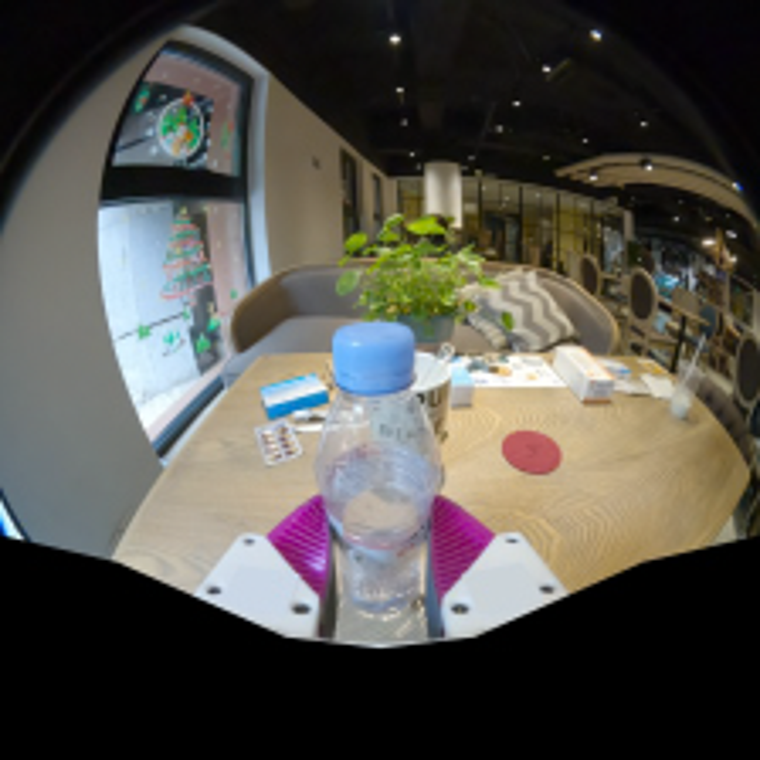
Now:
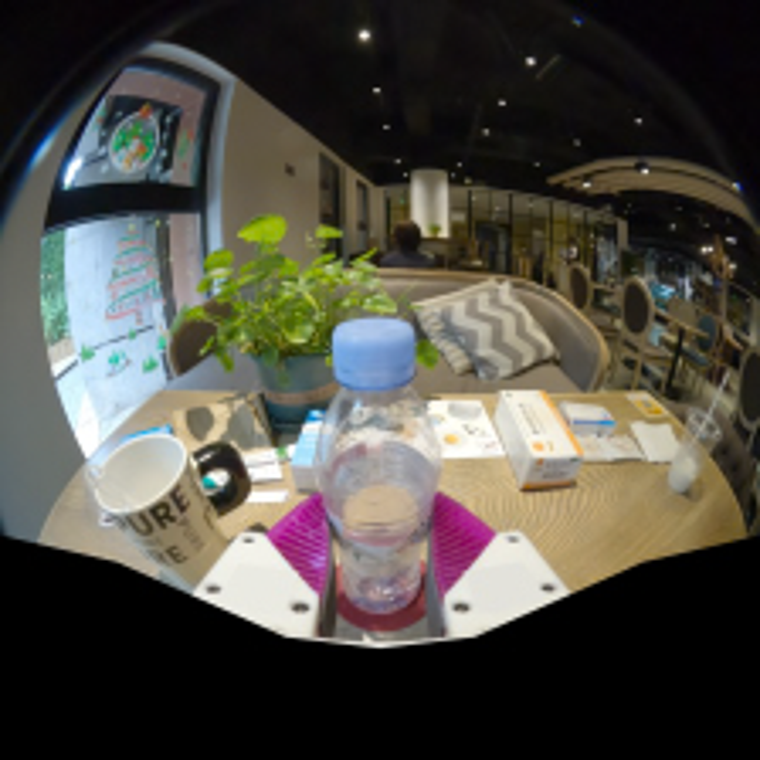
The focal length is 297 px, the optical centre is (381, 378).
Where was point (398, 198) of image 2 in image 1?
[410, 189]
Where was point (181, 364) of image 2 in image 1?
[240, 343]
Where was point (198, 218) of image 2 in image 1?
[242, 207]
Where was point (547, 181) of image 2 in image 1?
[555, 174]
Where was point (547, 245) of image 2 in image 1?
[555, 235]
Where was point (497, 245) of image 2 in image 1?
[504, 235]
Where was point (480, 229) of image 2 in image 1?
[489, 218]
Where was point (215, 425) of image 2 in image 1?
hidden
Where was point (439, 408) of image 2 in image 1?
[516, 360]
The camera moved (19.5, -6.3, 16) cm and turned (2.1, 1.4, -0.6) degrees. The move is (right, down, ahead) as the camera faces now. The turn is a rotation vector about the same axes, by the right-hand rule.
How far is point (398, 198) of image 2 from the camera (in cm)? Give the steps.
Match in image 1: (410, 189)
Lens distortion: too large to triangulate
Depth ≈ 540.2 cm
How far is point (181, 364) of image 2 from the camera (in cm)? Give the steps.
Match in image 1: (240, 343)
Lens distortion: too large to triangulate
Depth ≈ 104.8 cm
